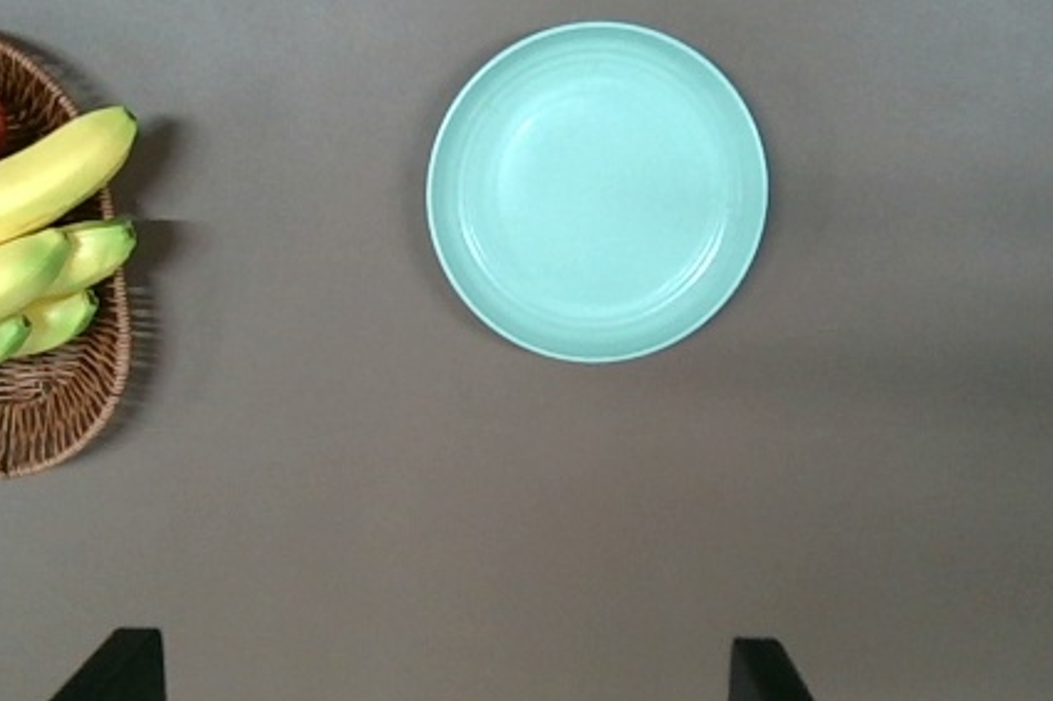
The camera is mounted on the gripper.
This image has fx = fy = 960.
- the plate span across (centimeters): 20
